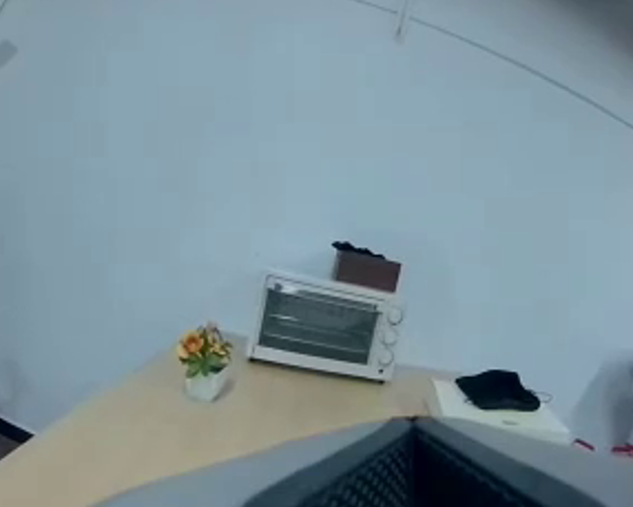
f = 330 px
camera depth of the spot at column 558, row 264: 117 centimetres
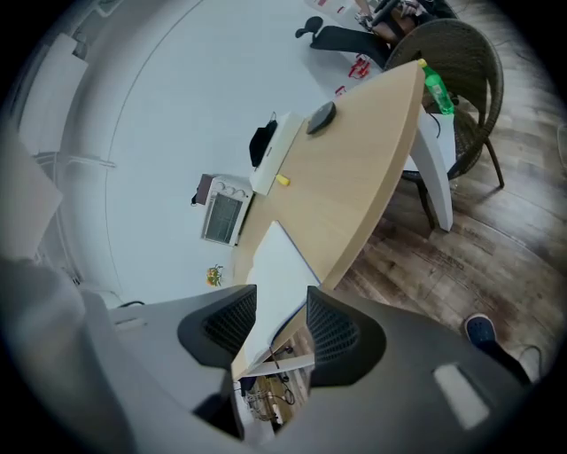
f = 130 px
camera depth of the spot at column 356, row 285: 79 centimetres
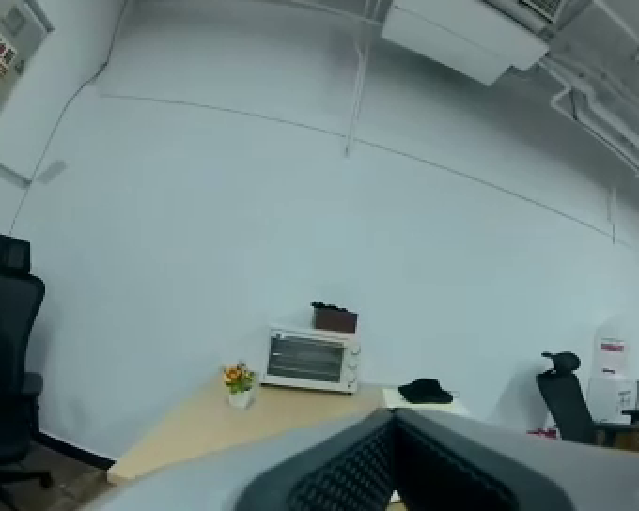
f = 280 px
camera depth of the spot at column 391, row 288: 151 centimetres
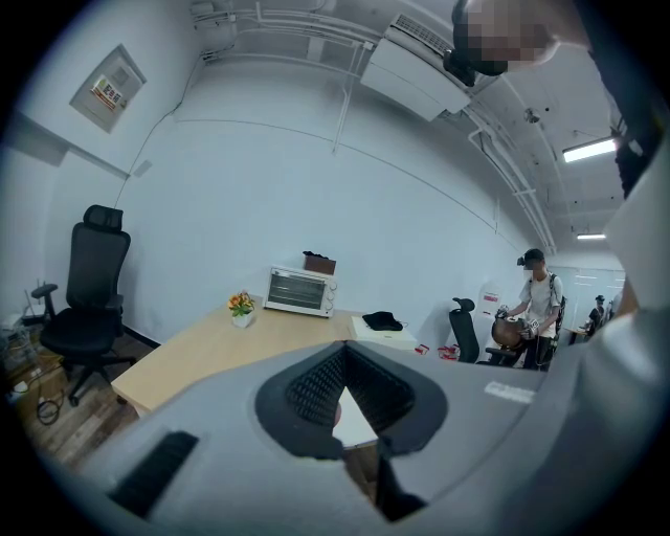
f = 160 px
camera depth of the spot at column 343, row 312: 118 centimetres
